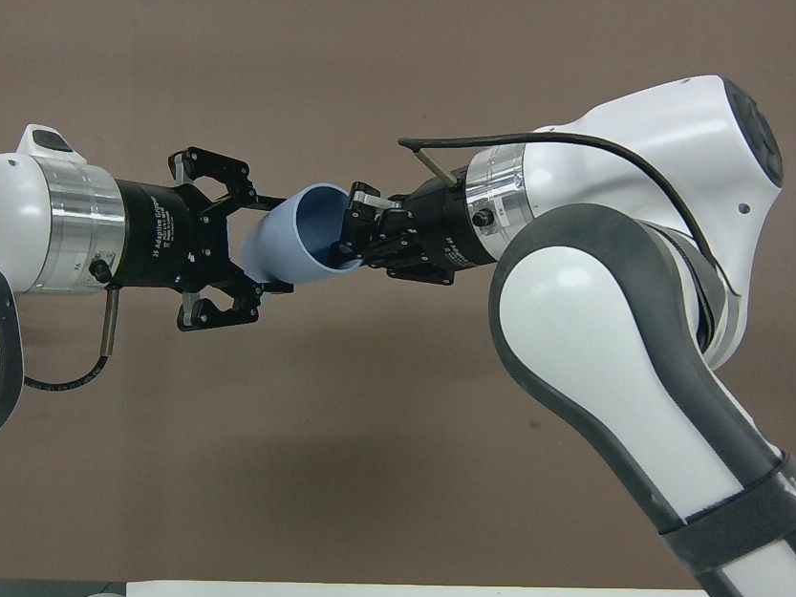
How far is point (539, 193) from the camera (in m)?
0.408
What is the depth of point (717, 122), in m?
0.344
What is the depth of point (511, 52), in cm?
88.1
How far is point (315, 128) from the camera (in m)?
0.876
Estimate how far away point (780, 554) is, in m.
0.264
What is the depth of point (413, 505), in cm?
82.6
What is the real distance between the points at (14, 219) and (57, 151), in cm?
8.6
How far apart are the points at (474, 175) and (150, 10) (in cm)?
66.0
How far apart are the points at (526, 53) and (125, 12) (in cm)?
54.5
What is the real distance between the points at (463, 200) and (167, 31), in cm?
62.9
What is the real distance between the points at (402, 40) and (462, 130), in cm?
14.9
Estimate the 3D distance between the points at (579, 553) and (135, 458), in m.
0.573
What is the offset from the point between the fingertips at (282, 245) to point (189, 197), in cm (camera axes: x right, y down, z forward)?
-5.3, -3.2, -8.6
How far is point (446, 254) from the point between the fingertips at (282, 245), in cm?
17.5
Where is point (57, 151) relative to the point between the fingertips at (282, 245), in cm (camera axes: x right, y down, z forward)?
-11.8, -5.5, -14.9
